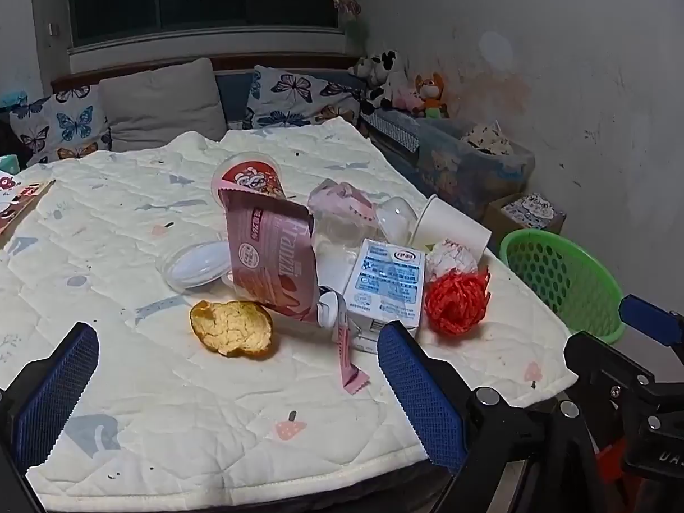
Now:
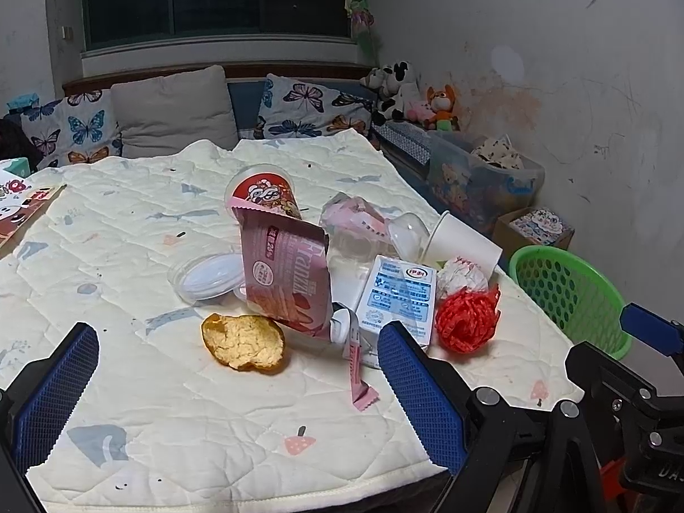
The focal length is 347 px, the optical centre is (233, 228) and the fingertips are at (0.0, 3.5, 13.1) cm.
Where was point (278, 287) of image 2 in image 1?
[264, 269]
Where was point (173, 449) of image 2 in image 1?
[164, 437]
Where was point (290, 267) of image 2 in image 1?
[275, 248]
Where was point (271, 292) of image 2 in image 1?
[257, 275]
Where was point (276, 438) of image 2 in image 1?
[267, 423]
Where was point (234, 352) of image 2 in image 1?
[223, 338]
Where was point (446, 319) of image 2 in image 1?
[436, 301]
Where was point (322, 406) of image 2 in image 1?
[312, 390]
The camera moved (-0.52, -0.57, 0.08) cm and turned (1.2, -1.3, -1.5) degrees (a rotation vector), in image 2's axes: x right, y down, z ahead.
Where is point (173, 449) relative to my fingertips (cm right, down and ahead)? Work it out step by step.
In image 1: (164, 437)
Lens distortion: too large to triangulate
Estimated depth ≈ 19.9 cm
Right of the camera ≈ -4.1 cm
Down from the camera ≈ 15.1 cm
From the fingertips = (right, down, depth) − fingertips = (-4.1, 15.1, 19.9) − (0.0, 3.5, 13.1) = (-4.1, 11.6, 6.8) cm
Would closing now pinch that exact spot? no
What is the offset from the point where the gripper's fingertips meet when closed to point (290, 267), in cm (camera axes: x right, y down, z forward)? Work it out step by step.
In image 1: (275, 248)
Lens distortion: small
Without the rotation = (275, 248) rotated by (-1.2, 1.3, 1.5) degrees = (282, 257)
Shift in y = 257 − 267 = -10 px
Pixels from centre = 257 − 228 = 29 px
Depth = (focal length × move down − pixels from centre × move ahead) / shift = (347 × (-0.57) − 29 × 0.08) / (-10) = (-197.79 − 2.32) / (-10) = -200.11 / (-10) = 20.0 cm
Right of the camera = (x − centre x) × depth / focal length = (290 − 233) × 20.0 / 347 = 3.3 cm
Down from the camera = (y − centre y) × depth / focal length = (267 − 228) × 20.0 / 347 = 2.2 cm
From the fingertips = (right, down, depth) − fingertips = (3.3, 2.2, 20.0) − (0.0, 3.5, 13.1) = (3.3, -1.3, 6.9) cm
Would closing now pinch that exact spot? no
